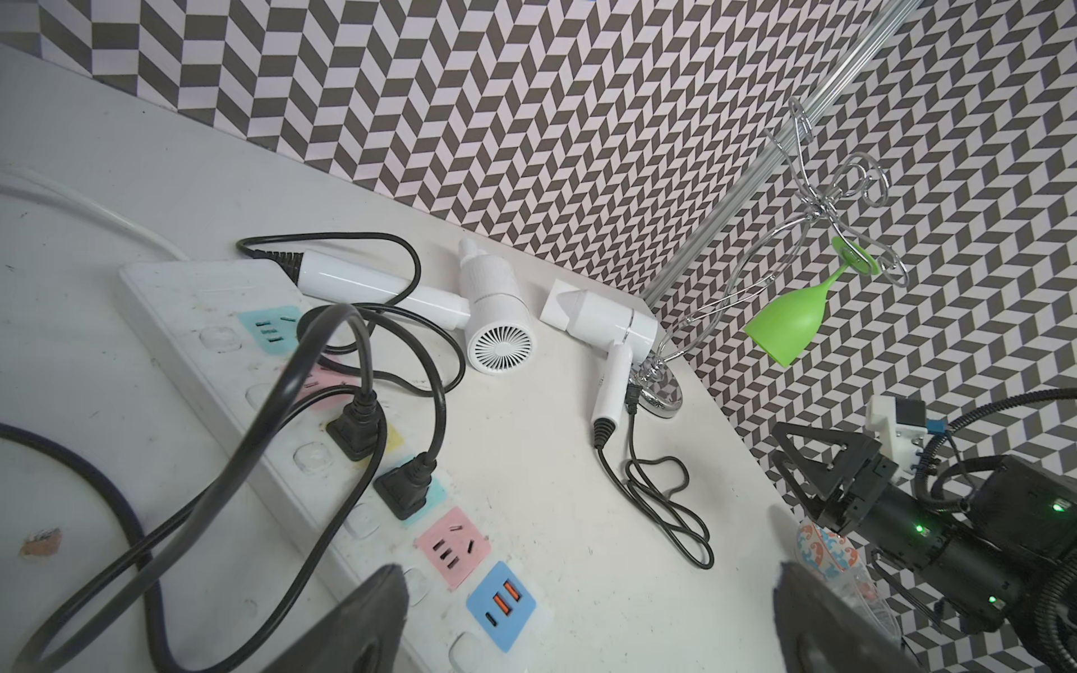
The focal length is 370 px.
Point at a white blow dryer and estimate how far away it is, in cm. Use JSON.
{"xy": [618, 328], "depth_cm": 52.1}
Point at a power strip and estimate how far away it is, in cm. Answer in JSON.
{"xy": [211, 316], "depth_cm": 22.5}
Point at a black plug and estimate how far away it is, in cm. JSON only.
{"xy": [401, 487], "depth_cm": 21.7}
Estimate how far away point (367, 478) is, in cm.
21.0
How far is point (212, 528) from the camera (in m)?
0.188
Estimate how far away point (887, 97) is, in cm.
68.8
